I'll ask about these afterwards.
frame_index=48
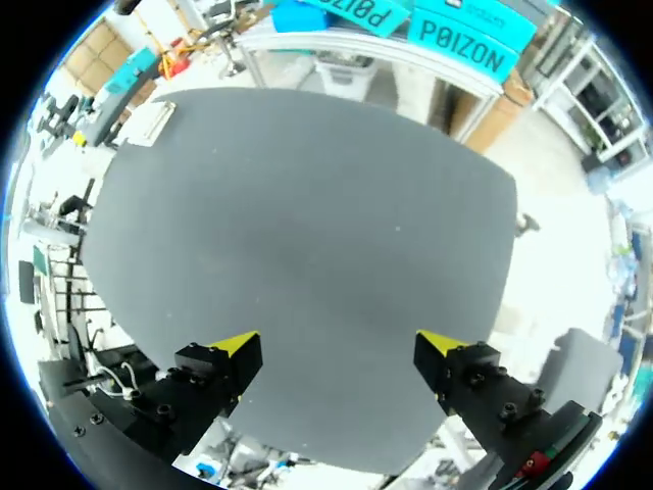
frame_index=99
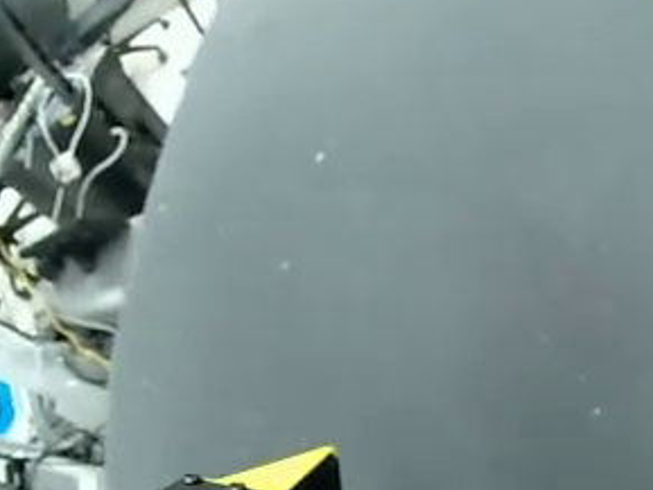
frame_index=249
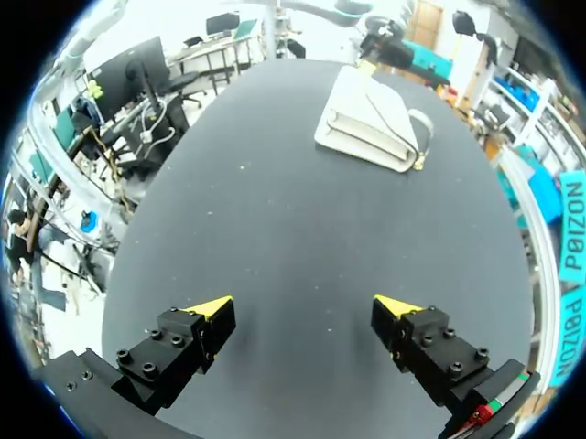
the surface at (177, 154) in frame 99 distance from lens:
364 millimeters
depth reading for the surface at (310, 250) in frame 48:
328 millimeters
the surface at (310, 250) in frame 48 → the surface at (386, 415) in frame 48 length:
307 millimeters
